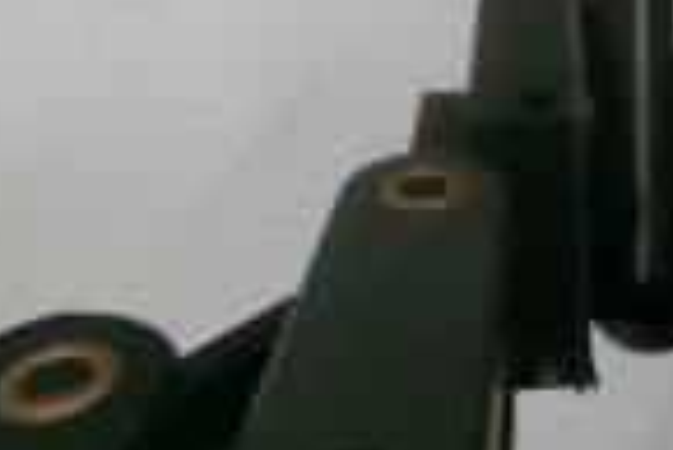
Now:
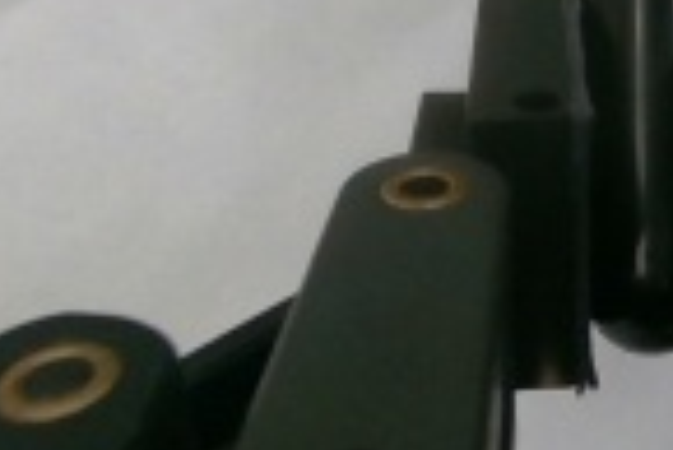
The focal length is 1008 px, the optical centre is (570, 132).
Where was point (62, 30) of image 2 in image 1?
out of view
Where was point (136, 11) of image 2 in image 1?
out of view
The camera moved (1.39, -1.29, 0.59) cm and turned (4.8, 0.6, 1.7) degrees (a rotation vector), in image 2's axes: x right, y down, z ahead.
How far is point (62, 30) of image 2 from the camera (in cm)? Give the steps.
In image 1: out of view, so can't triangulate
Depth ≈ 24.9 cm
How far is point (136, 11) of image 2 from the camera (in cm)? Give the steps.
In image 1: out of view, so can't triangulate
Depth ≈ 25.7 cm
